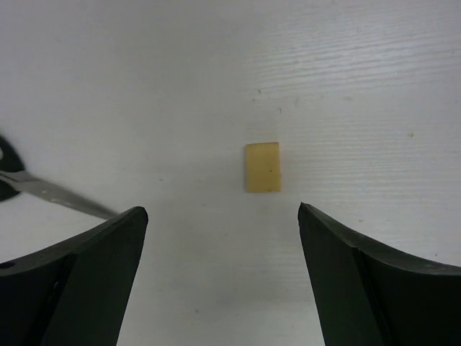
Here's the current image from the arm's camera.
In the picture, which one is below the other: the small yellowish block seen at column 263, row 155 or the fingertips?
The fingertips appear below the small yellowish block seen at column 263, row 155 in the picture.
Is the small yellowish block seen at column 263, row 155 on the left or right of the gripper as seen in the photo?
Right, I think.
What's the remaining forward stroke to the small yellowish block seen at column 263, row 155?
About 5.4cm, forward only.
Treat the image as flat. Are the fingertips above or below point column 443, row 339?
The fingertips appear above point column 443, row 339 in the image.
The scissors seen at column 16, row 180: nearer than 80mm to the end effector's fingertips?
No.
